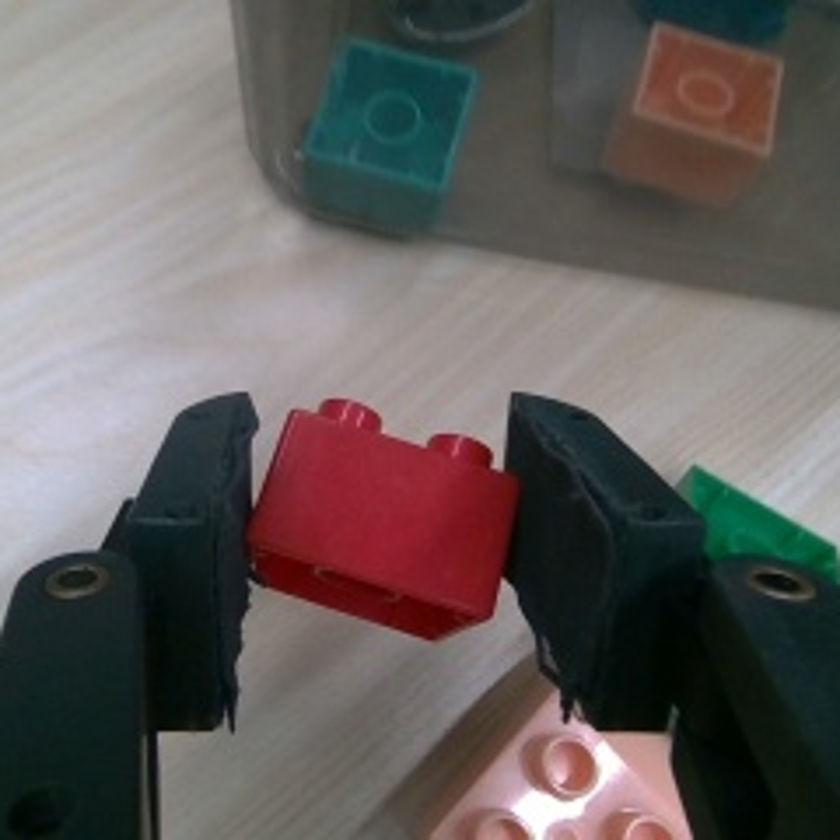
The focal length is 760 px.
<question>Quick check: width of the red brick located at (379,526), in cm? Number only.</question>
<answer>3.2</answer>
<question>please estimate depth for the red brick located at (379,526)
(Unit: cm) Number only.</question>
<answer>9.5</answer>
